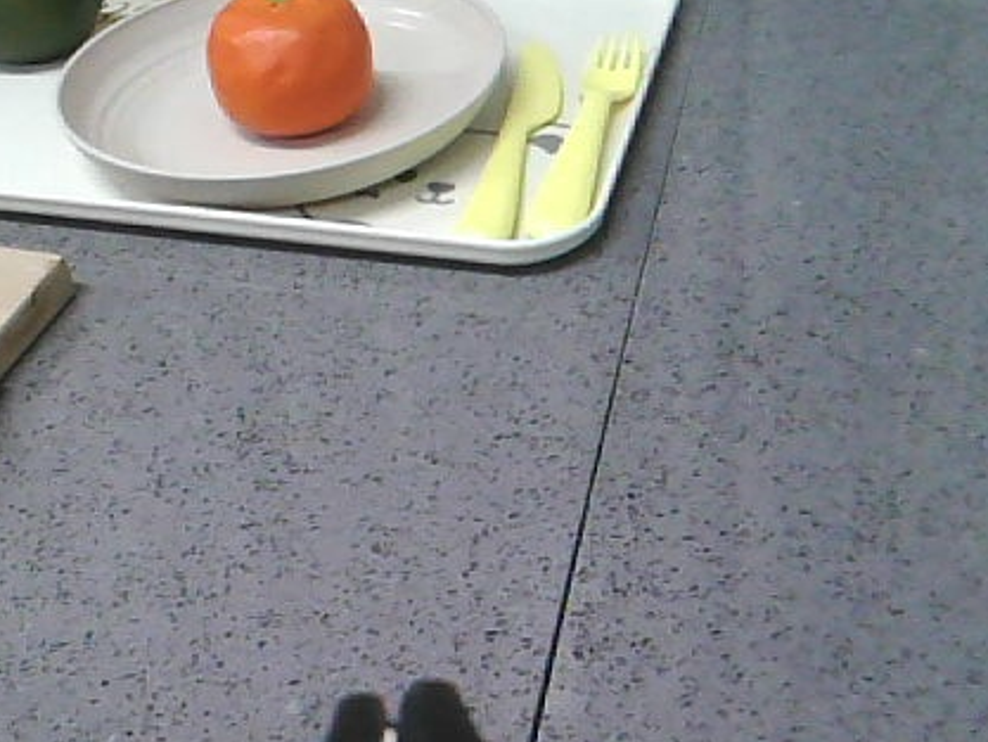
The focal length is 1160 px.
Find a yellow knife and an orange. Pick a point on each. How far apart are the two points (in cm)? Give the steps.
Yellow knife: pixel (489, 214), depth: about 45.7 cm
Orange: pixel (290, 46), depth: about 47.8 cm
Offset in the image plane: about 10.8 cm
Depth offset = 47.8 - 45.7 = 2.1 cm
Distance = sqrt(offset in the image plane^2 + depth offset^2) = sqrt(10.8^2 + 2.1^2) = 11.0 cm
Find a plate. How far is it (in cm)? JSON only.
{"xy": [138, 105], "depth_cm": 55.6}
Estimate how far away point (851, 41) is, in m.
0.55
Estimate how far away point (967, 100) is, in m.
0.50
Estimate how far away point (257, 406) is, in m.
0.40
